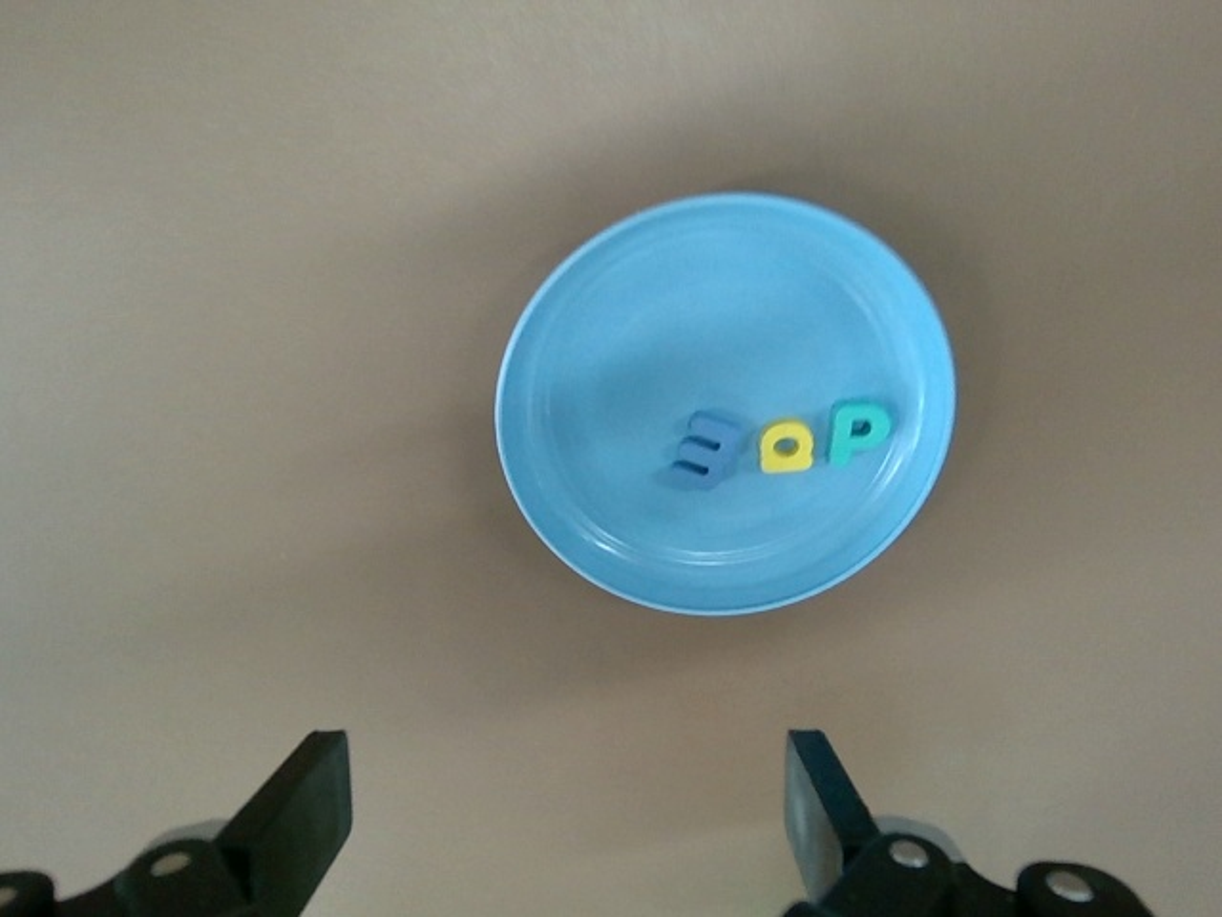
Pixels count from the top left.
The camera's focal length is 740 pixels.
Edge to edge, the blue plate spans 0.194 m.
